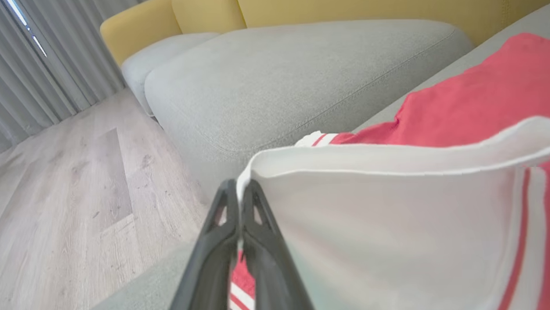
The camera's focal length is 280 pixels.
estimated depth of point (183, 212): 34.8 inches
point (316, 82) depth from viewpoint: 19.7 inches
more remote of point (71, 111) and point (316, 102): point (71, 111)
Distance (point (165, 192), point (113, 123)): 54.1 inches
